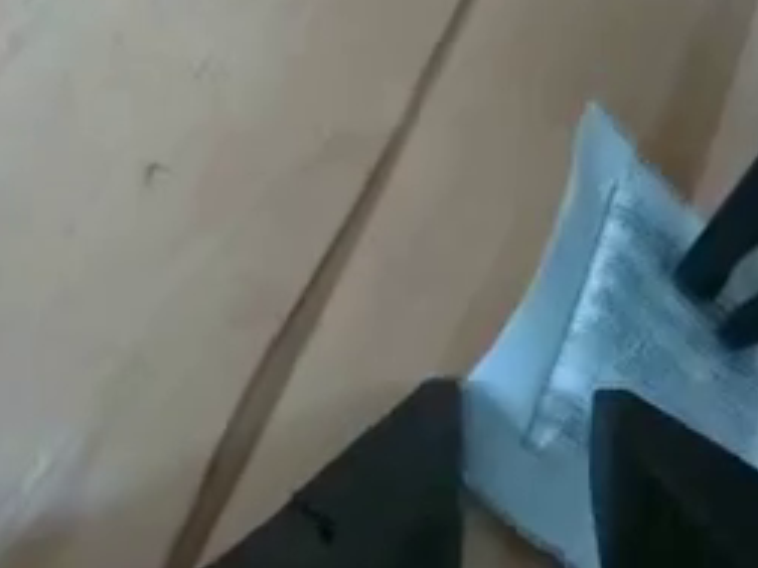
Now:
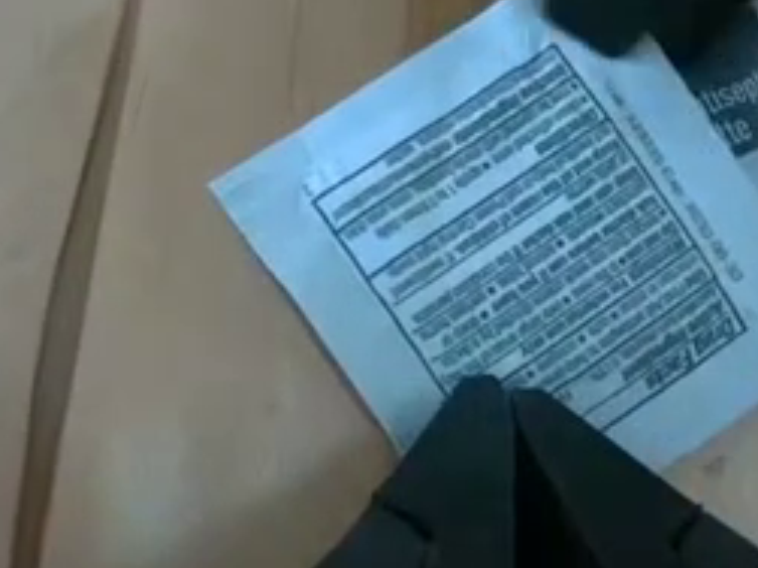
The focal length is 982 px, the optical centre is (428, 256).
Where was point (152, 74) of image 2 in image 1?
[398, 199]
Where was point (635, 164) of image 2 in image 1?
moved
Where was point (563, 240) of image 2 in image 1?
moved
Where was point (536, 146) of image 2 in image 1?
moved
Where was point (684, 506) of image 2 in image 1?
on the gripper
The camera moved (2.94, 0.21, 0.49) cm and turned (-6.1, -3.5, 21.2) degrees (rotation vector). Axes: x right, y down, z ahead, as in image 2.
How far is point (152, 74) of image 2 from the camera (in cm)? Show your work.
Same point in image 1: (398, 199)
Lens distortion: small
Corrected for the turn = (398, 199) rotated by (6.1, 3.5, -21.2) degrees = (419, 99)
Shift in x = 419 - 152 = 267 px
Pixels from centre = 419 - 428 = -9 px
Depth = (focal length * move right - pixels from centre * move ahead) / shift = (982 * 2.94 - (-9) * 0.49) / 267 = (2887.08 - (-4.41)) / 267 = 2891.49 / 267 = 10.8 cm
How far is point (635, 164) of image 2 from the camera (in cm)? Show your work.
Same point in image 1: it moved, so can't triangulate
Depth by eye: about 11.7 cm
